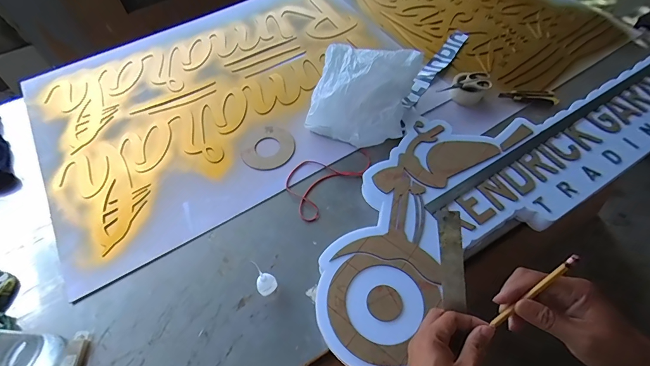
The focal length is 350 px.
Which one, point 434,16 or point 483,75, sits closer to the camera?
point 483,75

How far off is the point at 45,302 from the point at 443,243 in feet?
3.020

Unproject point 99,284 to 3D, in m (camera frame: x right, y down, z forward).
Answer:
(-0.547, 0.247, 0.858)

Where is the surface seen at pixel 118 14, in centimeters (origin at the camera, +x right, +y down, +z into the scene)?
(-102.0, -83.5, 174.8)

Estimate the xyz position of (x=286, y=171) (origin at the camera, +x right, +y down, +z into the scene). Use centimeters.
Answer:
(-11.0, -3.3, 100.2)

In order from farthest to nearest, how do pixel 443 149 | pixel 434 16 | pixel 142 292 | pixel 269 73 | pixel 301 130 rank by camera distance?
pixel 434 16
pixel 269 73
pixel 301 130
pixel 443 149
pixel 142 292

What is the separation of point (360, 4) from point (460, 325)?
138.6cm

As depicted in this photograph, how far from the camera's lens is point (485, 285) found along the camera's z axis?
167.1cm

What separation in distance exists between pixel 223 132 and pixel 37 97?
27.00 inches

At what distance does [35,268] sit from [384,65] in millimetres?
1055

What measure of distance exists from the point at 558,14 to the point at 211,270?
1696 mm

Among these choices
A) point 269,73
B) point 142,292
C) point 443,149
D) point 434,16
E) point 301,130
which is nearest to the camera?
point 142,292

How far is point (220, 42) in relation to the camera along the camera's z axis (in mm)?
1325

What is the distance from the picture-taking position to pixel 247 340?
767mm

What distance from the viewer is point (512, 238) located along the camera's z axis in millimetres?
1563

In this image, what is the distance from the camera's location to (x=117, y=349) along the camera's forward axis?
0.763 meters

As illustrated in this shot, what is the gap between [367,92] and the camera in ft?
3.271

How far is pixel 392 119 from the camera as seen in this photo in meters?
1.002

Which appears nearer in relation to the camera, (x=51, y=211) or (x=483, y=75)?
(x=51, y=211)

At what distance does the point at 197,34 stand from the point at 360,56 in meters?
0.708

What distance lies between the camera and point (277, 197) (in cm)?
96.3

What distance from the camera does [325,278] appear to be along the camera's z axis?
77.1cm

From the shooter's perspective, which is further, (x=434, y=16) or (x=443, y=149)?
(x=434, y=16)
